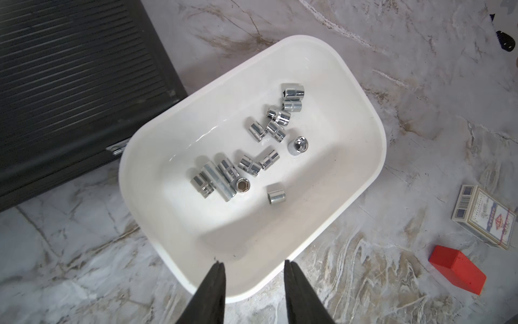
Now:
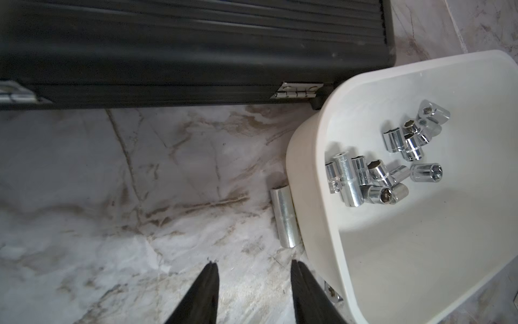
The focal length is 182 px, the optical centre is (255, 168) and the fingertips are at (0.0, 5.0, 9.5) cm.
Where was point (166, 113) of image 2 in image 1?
[58, 191]
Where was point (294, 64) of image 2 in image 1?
[96, 137]
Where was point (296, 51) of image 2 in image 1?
[90, 131]
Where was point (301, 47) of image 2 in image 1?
[90, 128]
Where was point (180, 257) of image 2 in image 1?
[101, 285]
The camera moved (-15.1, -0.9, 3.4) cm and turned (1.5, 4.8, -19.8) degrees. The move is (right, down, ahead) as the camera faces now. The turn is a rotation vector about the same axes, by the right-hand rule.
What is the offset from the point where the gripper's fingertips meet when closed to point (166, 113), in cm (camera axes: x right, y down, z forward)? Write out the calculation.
Match in image 1: (58, 191)
Lens distortion: small
Without the rotation = (58, 191) rotated by (-1.5, -4.8, 19.8) degrees = (26, 120)
Shift in x = 26 - 166 = -140 px
Pixels from centre = 26 - 255 = -229 px
Depth = (focal length * move right - pixels from centre * move ahead) / shift = (182 * (-15.1) - (-229) * 3.4) / (-140) = (-2748.2 - (-778.6)) / (-140) = -1969.6 / (-140) = 14.1 cm
Right of the camera: about -6.9 cm
Down from the camera: about -4.0 cm
From the fingertips = (right, down, depth) - fingertips = (-6.9, -4.0, 14.1) - (0.0, 5.0, 9.5) = (-6.9, -9.0, 4.6) cm
Between the fingers? no
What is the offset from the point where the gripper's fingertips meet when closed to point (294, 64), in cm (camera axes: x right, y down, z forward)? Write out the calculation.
Match in image 1: (96, 137)
Lens distortion: small
Without the rotation = (96, 137) rotated by (-1.5, -4.8, 19.8) degrees = (90, 81)
Shift in x = 90 - 294 = -204 px
Pixels from centre = 90 - 255 = -165 px
Depth = (focal length * move right - pixels from centre * move ahead) / shift = (182 * (-15.1) - (-165) * 3.4) / (-204) = (-2748.2 - (-561)) / (-204) = -2187.2 / (-204) = 10.7 cm
Right of the camera: about 2.3 cm
Down from the camera: about -5.7 cm
From the fingertips = (right, down, depth) - fingertips = (2.3, -5.7, 10.7) - (0.0, 5.0, 9.5) = (2.3, -10.7, 1.2) cm
Between the fingers? no
